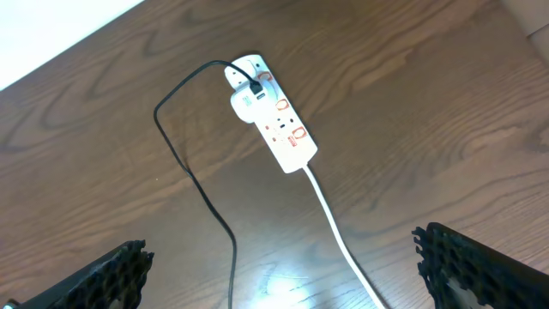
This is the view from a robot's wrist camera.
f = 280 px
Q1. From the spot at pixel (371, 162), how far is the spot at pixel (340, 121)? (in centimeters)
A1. 8.3

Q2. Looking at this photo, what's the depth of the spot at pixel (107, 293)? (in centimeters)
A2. 7.9

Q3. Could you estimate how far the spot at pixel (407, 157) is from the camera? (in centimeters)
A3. 44.4

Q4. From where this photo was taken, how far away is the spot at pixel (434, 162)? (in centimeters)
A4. 43.9

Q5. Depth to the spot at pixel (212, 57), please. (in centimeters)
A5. 49.1

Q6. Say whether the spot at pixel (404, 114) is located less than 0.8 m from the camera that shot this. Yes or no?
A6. Yes

